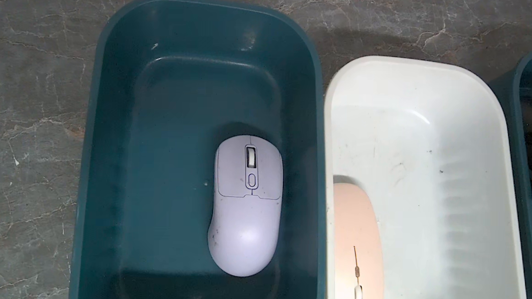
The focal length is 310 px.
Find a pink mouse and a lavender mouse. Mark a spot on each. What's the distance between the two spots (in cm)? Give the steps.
Pink mouse: pixel (356, 237), depth ≈ 26.0 cm
Lavender mouse: pixel (247, 208), depth ≈ 23.8 cm
Offset in the image plane ≈ 9.7 cm
Depth offset = 26.0 − 23.8 = 2.2 cm
Straight-line distance = √(offset in the image plane² + depth offset²) = √(9.7² + 2.2²) = 9.9 cm
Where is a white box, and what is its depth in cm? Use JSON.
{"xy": [510, 189], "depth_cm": 24.5}
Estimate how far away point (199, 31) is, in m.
0.256
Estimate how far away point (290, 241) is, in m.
0.253
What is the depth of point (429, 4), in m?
0.345
